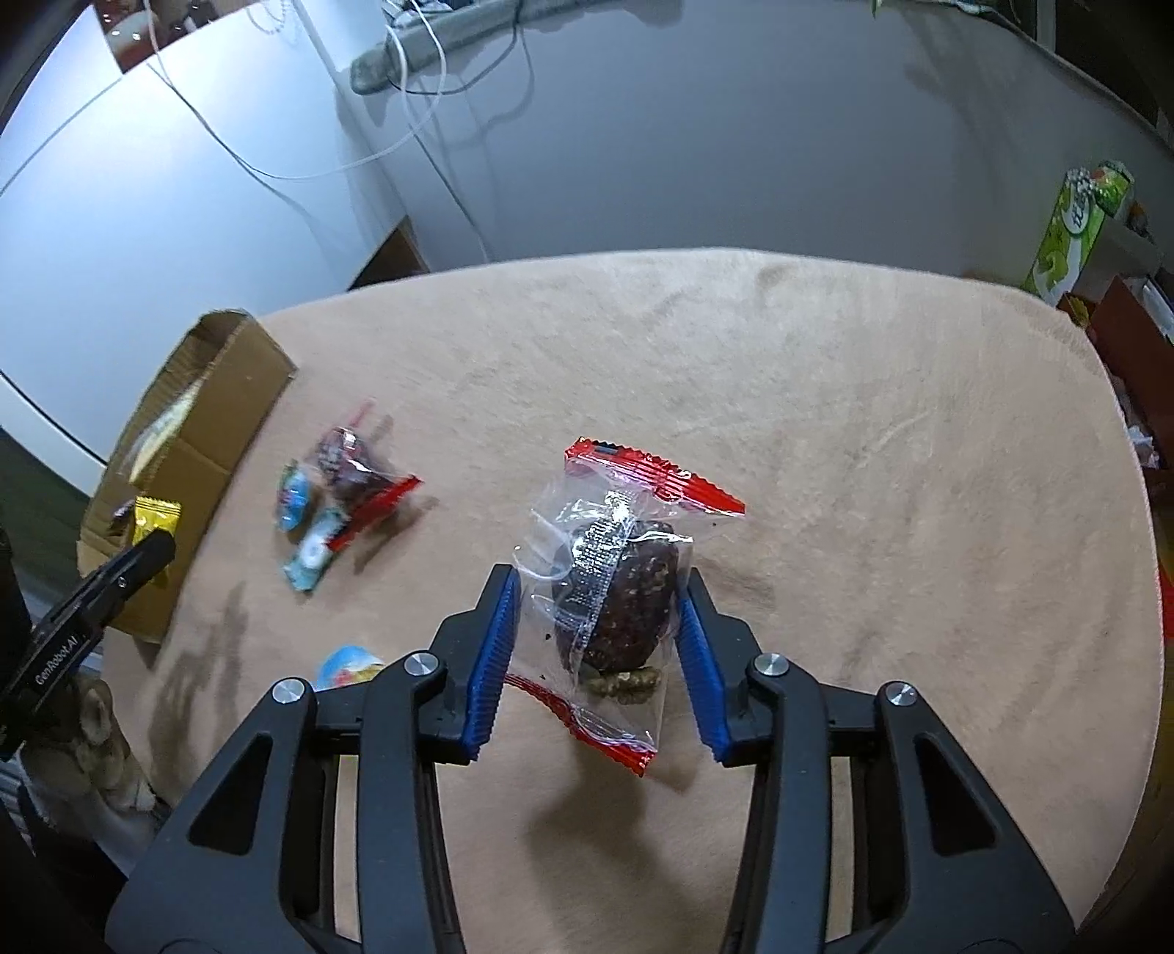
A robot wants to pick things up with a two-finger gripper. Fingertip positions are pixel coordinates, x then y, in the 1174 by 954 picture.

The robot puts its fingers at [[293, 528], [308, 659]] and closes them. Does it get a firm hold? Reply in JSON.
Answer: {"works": false, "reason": "finger_hits_object"}

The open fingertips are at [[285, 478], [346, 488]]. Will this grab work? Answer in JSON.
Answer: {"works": false, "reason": "blocked"}

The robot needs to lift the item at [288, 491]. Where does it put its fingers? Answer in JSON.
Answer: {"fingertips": [[302, 451], [305, 561]]}

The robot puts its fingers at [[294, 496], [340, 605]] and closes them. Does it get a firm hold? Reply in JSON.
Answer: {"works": false, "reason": "misses"}

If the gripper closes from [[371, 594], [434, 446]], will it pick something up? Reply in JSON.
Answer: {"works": false, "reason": "slips"}

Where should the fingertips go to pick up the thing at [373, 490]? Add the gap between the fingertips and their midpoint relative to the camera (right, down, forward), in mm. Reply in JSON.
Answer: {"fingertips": [[319, 561], [400, 441]], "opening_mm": 74, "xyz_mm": [-114, 18, 201]}

